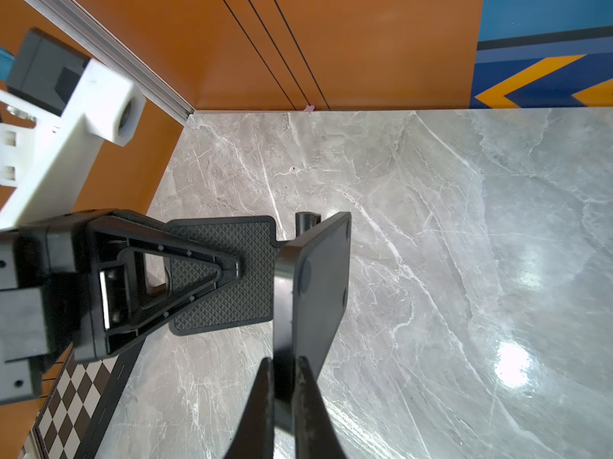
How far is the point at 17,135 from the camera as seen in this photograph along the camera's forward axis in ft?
0.40

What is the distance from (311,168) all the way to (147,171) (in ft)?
1.47

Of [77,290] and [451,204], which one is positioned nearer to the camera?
[77,290]

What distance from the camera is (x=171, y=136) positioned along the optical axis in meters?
0.63

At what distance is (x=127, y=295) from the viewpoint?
13.2cm

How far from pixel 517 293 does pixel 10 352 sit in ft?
1.18

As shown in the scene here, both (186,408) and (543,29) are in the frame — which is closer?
(543,29)

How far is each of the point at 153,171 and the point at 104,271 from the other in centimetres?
59.1

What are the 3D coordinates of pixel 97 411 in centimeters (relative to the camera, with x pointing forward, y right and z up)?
(41.2, -35.5, -28.7)

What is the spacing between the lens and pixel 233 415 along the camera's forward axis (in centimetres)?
34.4

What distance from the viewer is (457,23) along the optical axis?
263 mm

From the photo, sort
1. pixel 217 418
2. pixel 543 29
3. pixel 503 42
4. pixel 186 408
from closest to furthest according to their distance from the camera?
1. pixel 543 29
2. pixel 503 42
3. pixel 217 418
4. pixel 186 408

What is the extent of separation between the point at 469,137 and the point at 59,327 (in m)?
0.40

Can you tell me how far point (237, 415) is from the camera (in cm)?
34.3

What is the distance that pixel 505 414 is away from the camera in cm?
24.4

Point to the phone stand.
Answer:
(320, 274)

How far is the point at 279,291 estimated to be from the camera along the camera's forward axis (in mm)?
86

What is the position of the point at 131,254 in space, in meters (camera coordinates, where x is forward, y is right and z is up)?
(0.134, -0.097, -0.013)
